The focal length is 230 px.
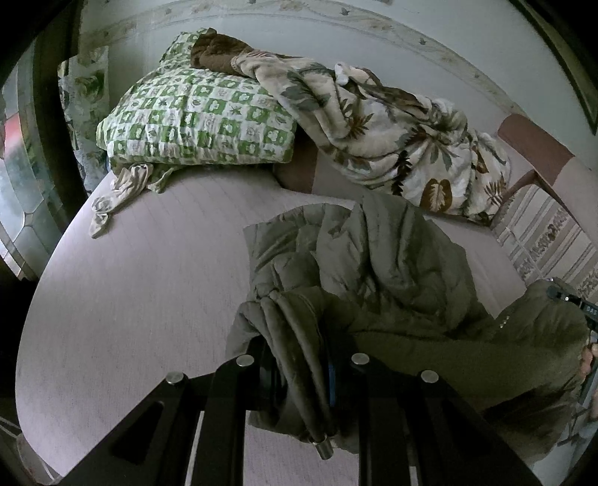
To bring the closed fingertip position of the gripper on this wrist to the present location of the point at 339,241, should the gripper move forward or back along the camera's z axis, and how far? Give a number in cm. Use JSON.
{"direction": "forward", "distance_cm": 17.1}

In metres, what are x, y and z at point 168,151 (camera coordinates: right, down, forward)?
(-0.285, -0.229, 0.406)

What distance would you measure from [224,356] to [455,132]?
3.114 ft

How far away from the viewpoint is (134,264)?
328mm

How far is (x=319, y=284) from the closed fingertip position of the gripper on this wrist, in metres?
0.160

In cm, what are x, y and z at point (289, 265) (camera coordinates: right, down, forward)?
(-1.2, 1.2, 29.1)

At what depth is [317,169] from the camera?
55.3 centimetres

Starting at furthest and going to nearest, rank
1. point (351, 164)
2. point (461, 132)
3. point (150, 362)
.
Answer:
point (461, 132) → point (351, 164) → point (150, 362)

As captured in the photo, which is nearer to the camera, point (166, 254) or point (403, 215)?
point (403, 215)

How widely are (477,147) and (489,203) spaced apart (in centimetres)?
23.8

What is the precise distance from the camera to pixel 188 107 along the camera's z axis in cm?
36.6

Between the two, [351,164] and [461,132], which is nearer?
[351,164]

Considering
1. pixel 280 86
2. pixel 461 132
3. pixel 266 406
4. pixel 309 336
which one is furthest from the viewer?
pixel 461 132

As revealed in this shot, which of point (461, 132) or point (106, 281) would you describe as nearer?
point (106, 281)

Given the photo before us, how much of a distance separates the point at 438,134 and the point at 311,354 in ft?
2.596

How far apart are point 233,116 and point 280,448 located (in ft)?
1.800

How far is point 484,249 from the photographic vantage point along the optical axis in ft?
1.933

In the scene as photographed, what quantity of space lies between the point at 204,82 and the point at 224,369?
1.800 ft

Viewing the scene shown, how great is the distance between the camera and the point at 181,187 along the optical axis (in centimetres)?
46.8

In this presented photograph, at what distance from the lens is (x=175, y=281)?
32.9cm

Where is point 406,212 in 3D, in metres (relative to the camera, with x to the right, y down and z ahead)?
(0.160, -0.064, 0.311)

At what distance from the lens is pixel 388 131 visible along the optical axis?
517 millimetres

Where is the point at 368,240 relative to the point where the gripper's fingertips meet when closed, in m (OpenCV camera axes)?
(0.093, -0.055, 0.165)

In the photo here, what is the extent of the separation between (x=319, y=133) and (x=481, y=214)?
24.10 inches

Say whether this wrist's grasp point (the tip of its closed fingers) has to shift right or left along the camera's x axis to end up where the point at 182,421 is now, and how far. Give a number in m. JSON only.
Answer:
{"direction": "left", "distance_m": 0.036}

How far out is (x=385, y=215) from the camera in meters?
0.298

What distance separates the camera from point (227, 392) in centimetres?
6.1
